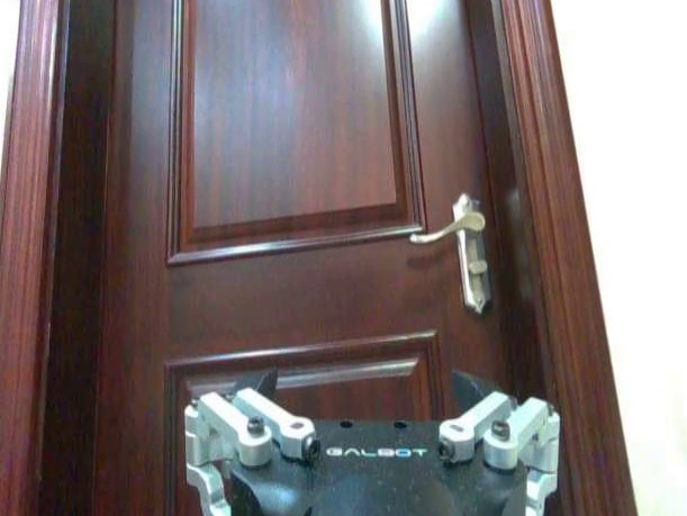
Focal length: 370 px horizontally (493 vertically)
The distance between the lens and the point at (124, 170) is 657 mm.
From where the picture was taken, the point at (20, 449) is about 486 mm away.
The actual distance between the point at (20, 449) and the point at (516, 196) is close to 737 mm.
